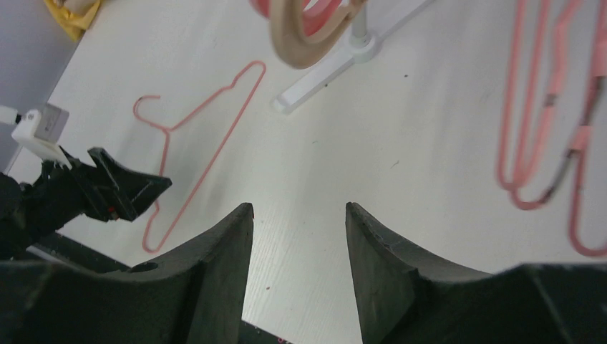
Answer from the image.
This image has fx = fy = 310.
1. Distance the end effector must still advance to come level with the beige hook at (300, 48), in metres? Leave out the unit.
0.092
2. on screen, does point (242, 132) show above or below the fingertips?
above
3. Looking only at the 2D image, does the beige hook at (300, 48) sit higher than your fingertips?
yes
